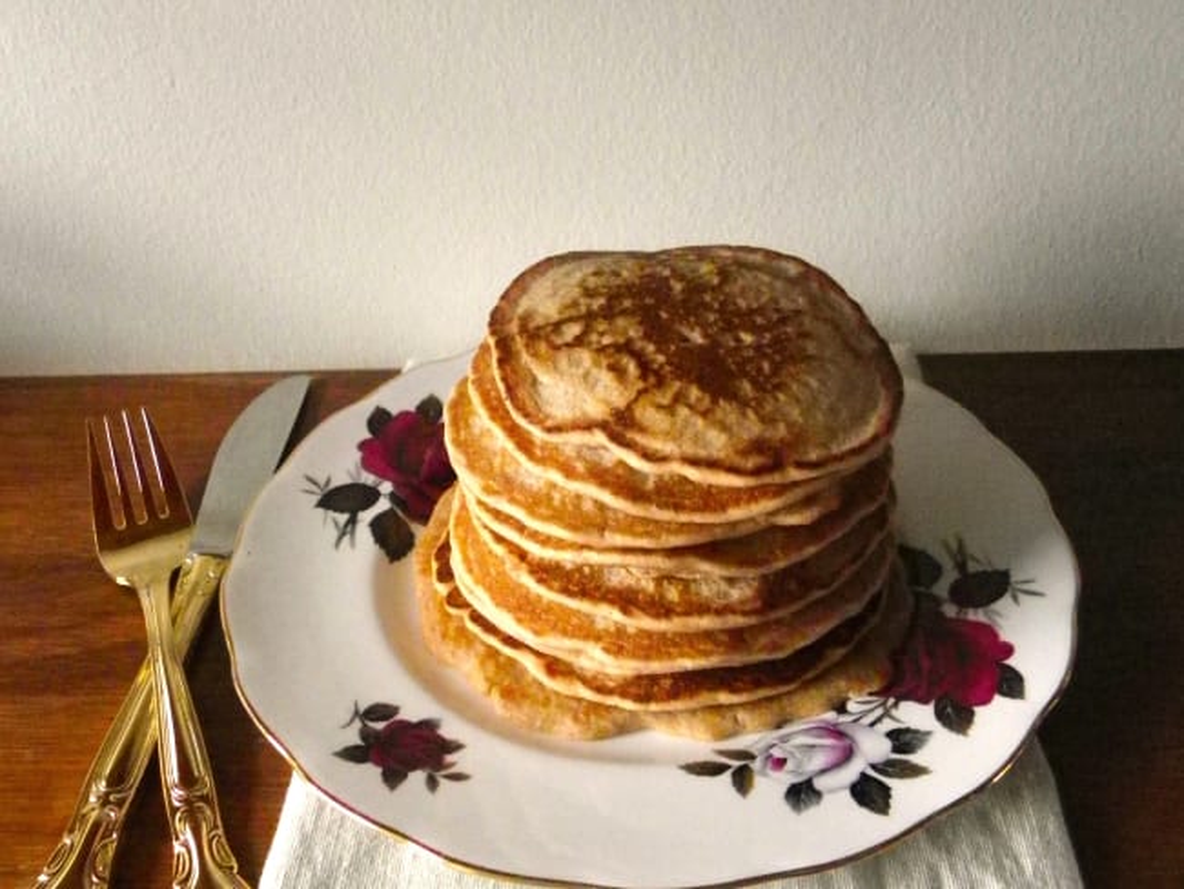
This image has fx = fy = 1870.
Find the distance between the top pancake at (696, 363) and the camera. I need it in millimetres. 462
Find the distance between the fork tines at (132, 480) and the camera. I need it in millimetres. 582
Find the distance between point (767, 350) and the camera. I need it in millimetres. 467
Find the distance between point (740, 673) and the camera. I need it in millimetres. 470
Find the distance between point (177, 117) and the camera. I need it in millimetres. 586
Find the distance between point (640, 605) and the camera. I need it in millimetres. 454
